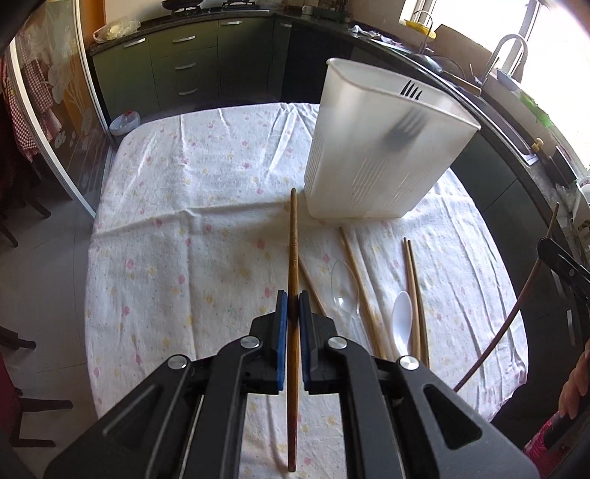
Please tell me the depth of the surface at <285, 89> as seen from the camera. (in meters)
1.365

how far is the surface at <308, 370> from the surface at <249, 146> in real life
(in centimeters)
30.0

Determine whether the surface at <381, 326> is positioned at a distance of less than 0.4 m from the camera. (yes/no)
Yes.

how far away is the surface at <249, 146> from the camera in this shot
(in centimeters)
30.2

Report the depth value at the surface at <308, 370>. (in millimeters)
67

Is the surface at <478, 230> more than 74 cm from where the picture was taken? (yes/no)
No.

